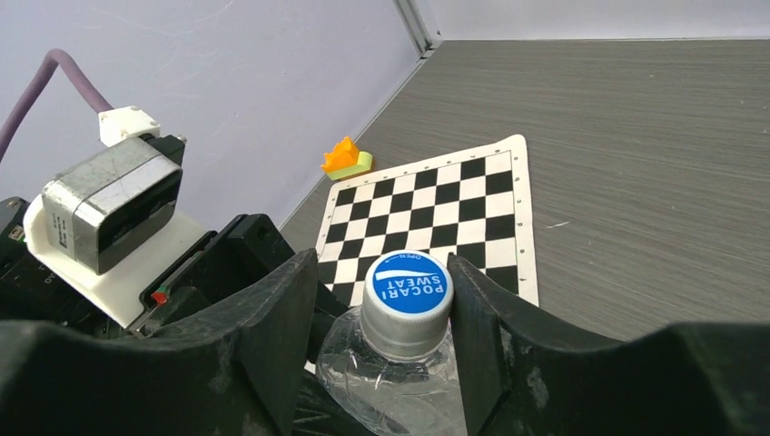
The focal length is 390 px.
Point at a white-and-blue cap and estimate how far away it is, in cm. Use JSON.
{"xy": [409, 288], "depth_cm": 12.4}
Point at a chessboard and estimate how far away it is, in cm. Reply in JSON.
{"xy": [445, 204], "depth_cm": 55.3}
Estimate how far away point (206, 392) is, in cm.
6.3
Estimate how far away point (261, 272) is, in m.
0.197
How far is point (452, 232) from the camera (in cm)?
51.9
